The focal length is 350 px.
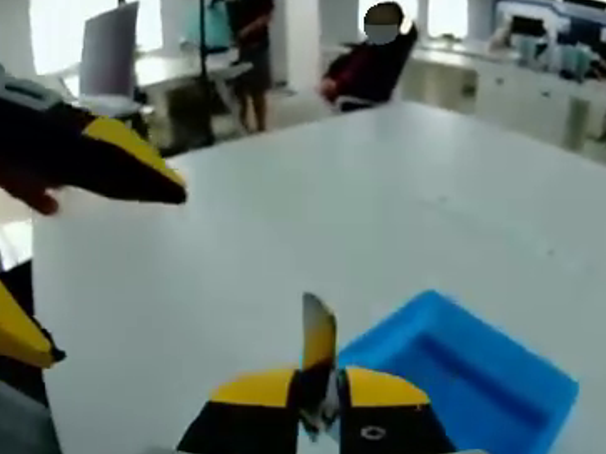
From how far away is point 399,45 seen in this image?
1579mm

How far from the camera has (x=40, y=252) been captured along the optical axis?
43.2cm

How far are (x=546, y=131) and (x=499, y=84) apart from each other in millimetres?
483

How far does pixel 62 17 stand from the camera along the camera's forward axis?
265.1cm

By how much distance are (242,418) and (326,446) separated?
0.20m

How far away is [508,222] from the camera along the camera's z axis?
483 millimetres

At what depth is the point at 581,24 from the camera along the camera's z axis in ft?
10.24

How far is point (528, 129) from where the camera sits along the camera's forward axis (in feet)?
6.75

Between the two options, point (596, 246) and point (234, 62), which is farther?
point (234, 62)

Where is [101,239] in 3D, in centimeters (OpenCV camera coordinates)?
(-30.0, 2.5, 46.7)

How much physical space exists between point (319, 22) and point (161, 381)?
374.9 centimetres

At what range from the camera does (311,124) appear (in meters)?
0.89

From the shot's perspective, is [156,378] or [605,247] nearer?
[156,378]

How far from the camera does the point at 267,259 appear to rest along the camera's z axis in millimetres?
434

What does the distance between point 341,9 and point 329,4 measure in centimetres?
17.5

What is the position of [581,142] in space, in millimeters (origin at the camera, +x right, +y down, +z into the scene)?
(2496, -691, 2381)

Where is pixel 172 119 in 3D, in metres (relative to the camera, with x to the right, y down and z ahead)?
(-1.036, -0.828, 2.568)

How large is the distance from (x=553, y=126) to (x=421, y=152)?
1.92 metres

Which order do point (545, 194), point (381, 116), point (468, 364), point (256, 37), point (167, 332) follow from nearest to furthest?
point (468, 364), point (167, 332), point (545, 194), point (381, 116), point (256, 37)

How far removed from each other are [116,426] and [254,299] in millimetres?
199

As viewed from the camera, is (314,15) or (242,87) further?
(314,15)

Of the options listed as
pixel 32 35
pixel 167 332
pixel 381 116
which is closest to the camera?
pixel 167 332

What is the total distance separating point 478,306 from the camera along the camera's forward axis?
350mm
